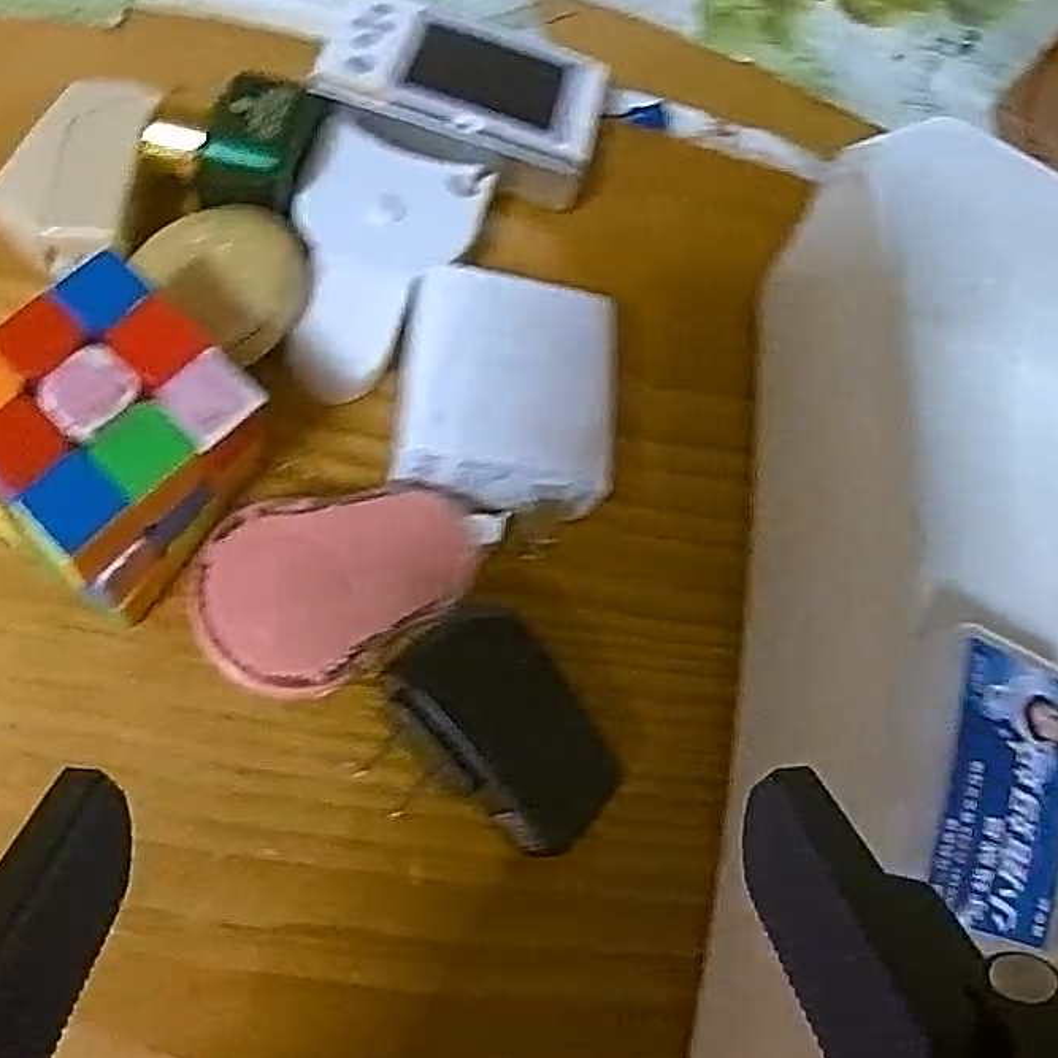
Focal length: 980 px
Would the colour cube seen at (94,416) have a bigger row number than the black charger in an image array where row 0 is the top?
No.
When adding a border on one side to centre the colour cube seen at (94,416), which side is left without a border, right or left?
Right.
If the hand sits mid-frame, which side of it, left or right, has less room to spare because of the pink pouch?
Left.
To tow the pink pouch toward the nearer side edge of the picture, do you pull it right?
No.
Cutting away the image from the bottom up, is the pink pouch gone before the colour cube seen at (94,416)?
Yes.
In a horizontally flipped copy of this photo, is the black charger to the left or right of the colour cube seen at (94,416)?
Left.
